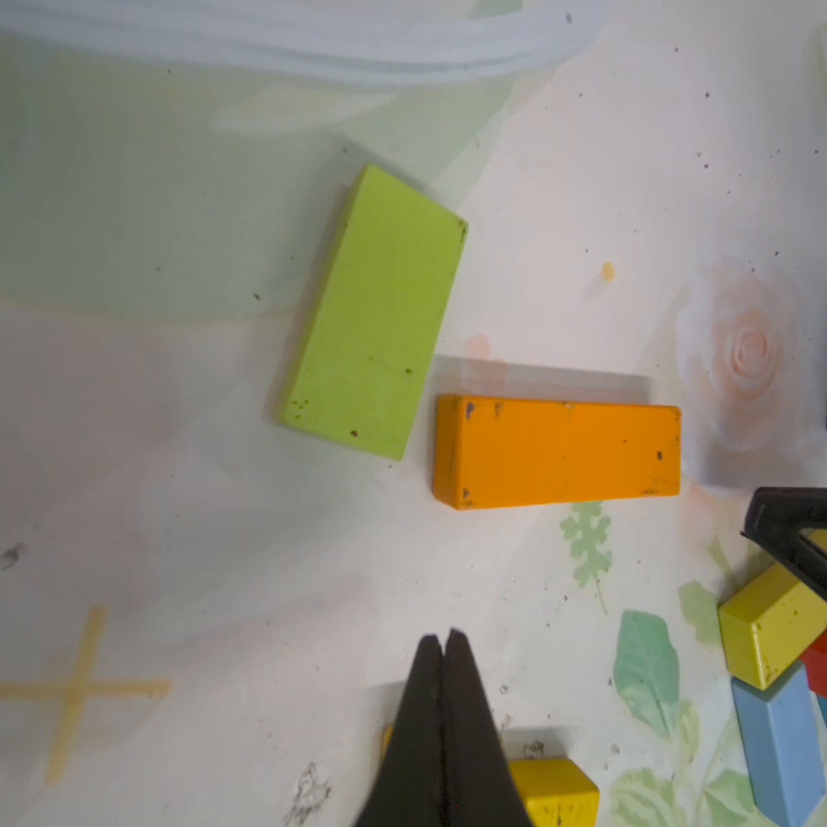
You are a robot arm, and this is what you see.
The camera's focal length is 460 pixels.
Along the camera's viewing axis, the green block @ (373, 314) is 110 mm out.
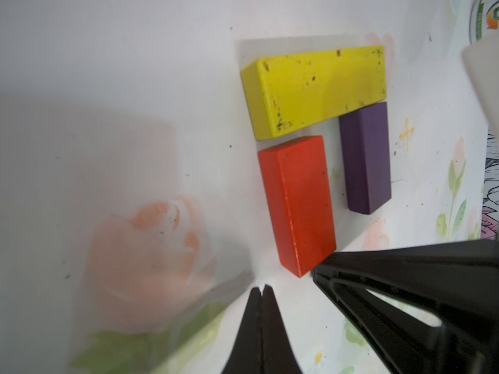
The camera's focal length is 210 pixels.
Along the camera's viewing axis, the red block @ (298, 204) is 96 mm out.
